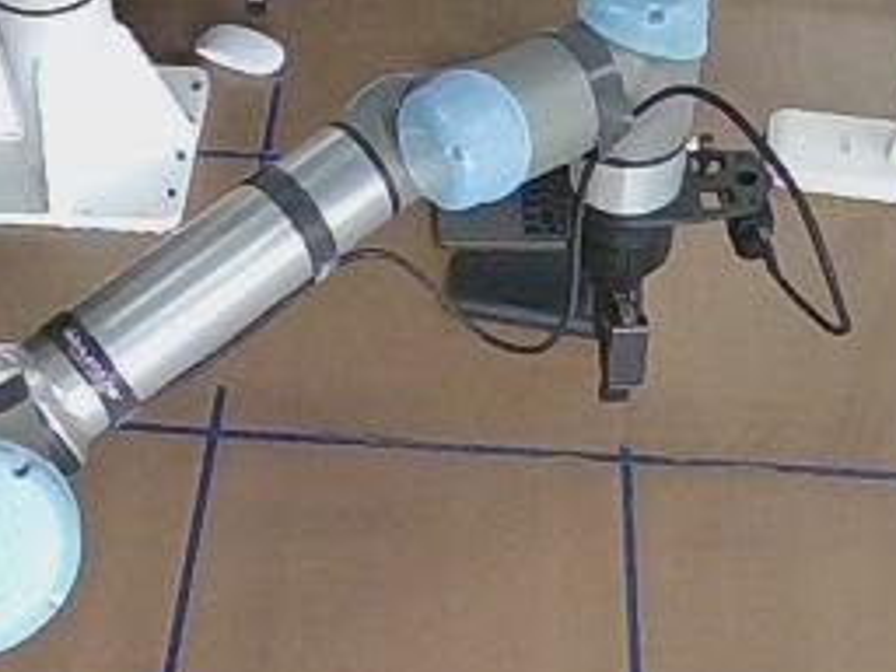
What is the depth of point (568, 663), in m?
1.11
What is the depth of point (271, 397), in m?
1.28
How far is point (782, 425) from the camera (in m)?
1.26
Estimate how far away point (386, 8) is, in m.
1.64
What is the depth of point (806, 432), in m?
1.26
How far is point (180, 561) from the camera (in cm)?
116.9
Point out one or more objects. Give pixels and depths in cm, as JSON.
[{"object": "white computer mouse", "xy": [239, 47], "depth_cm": 156.5}, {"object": "white desk lamp", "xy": [810, 152], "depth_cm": 145.3}]
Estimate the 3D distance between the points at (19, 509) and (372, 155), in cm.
35.1
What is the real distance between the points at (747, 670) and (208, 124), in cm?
86.4
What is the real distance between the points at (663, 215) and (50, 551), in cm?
46.2
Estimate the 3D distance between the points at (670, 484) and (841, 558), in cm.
16.7
